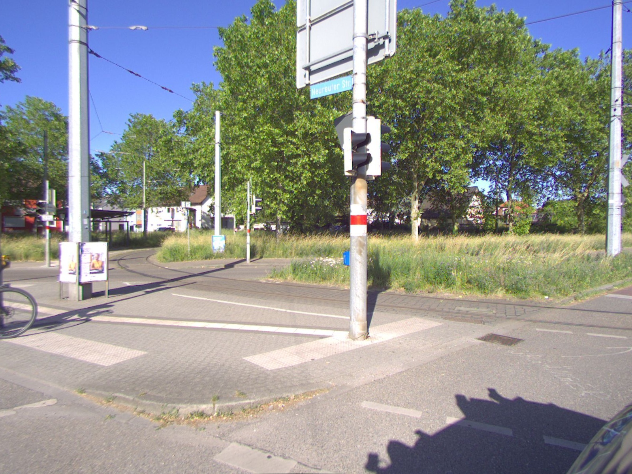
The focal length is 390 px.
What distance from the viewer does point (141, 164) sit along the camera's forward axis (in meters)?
46.1

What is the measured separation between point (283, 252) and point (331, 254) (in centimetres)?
255

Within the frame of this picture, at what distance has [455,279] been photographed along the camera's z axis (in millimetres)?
9926

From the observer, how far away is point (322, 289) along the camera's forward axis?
33.0ft

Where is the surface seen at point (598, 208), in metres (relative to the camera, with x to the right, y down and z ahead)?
(24.45, -2.38, 35.01)

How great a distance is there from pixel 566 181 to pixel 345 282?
44370mm

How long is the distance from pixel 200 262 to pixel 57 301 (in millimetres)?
9488

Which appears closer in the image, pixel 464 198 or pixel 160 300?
pixel 160 300

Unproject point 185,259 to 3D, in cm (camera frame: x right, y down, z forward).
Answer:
(-641, 105, 1901)

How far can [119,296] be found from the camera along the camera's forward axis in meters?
8.90

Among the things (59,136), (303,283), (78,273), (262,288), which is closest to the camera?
(78,273)

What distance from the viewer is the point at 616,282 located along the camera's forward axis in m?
11.2

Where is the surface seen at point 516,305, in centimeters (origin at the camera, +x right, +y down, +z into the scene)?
(404, 133, 813)

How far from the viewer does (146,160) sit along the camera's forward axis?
47251mm

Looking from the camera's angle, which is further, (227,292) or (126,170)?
(126,170)

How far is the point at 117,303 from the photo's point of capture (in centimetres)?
796

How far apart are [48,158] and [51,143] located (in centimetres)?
432

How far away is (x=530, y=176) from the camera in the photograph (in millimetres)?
43227

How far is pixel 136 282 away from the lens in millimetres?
11167

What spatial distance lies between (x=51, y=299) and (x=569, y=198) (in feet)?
135

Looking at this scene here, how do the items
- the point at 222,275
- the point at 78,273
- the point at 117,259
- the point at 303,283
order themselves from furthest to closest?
1. the point at 117,259
2. the point at 222,275
3. the point at 303,283
4. the point at 78,273

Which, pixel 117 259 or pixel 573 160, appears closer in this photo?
pixel 117 259

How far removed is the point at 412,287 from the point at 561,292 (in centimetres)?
325
